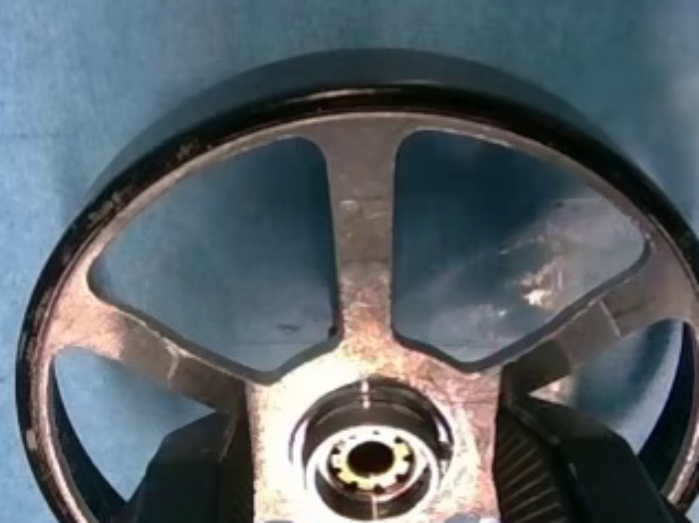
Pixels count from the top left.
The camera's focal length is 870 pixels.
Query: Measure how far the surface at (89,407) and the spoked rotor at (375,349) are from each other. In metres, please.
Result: 0.060 metres
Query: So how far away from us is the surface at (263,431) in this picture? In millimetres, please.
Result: 98 millimetres
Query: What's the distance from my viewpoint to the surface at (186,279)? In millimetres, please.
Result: 122 millimetres
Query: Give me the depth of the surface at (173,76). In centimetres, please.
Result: 11.3 centimetres
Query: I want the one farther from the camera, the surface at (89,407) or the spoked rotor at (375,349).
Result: The surface at (89,407)
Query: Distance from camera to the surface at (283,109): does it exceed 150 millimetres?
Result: No
